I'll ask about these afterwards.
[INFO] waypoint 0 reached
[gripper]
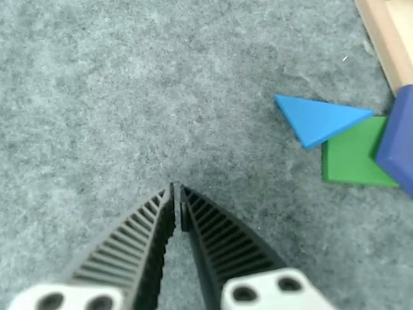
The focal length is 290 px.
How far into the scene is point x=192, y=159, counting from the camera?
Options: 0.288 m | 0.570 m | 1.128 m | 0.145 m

0.145 m

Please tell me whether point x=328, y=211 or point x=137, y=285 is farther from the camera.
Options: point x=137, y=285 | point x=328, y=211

point x=328, y=211

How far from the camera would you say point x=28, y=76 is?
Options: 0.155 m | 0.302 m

0.155 m

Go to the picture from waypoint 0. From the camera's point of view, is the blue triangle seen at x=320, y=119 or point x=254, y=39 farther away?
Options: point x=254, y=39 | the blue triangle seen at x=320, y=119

point x=254, y=39

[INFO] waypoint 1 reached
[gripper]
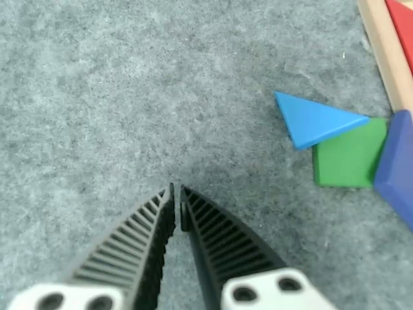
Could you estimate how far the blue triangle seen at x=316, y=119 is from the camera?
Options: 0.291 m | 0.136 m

0.136 m

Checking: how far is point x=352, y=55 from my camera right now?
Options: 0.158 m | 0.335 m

0.158 m

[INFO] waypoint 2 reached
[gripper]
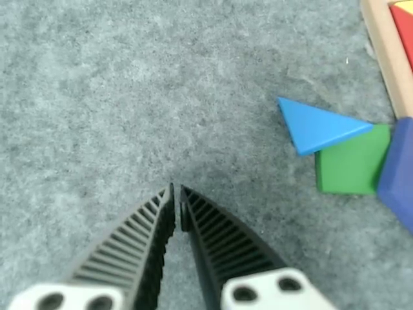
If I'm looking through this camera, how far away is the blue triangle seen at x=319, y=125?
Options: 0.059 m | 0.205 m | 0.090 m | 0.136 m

0.136 m

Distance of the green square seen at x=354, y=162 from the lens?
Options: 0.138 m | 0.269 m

0.138 m

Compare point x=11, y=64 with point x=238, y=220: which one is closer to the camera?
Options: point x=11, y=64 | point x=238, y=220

point x=238, y=220

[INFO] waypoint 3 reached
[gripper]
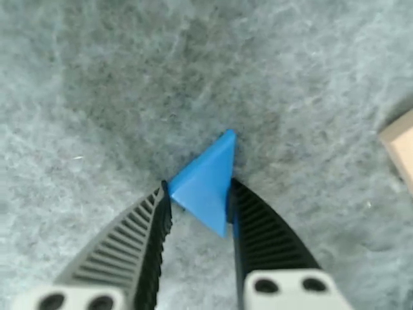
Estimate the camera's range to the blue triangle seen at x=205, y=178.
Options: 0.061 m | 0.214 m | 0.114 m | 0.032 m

0.114 m

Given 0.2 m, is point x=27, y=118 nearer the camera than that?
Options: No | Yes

Yes

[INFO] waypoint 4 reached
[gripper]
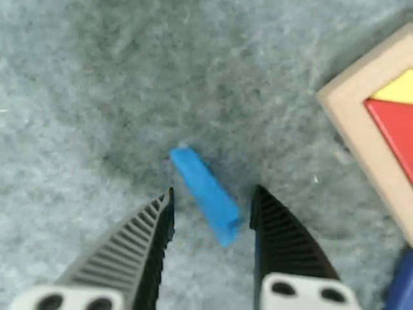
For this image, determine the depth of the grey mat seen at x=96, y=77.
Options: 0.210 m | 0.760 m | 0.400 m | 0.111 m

0.111 m

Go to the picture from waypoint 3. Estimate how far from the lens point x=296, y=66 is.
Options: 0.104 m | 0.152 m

0.104 m

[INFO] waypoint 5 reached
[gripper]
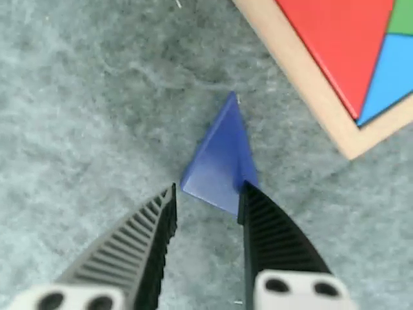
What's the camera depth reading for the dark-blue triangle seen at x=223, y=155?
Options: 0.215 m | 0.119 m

0.119 m

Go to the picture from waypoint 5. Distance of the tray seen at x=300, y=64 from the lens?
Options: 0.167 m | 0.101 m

0.101 m

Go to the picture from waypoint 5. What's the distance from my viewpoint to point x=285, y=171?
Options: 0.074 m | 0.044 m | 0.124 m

0.124 m

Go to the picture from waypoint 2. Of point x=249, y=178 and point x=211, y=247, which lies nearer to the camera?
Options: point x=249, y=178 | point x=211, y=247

point x=211, y=247

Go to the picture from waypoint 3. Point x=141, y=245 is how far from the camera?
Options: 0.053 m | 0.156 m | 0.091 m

0.091 m

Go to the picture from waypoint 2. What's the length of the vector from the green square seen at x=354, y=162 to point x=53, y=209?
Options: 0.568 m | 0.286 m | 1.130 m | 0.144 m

0.144 m

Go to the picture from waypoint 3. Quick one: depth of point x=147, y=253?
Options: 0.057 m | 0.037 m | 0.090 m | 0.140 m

0.090 m

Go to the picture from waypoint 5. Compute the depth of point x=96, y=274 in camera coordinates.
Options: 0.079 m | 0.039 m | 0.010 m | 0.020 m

0.079 m

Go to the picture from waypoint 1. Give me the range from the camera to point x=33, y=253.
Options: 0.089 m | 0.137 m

0.137 m

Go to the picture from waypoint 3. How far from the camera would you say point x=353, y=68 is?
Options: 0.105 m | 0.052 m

0.105 m

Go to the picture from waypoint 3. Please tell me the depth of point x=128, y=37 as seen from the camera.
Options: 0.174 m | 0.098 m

0.098 m

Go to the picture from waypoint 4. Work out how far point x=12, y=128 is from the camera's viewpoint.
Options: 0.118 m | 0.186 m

0.118 m

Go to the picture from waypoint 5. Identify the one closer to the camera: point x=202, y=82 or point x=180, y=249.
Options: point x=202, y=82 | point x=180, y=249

point x=202, y=82

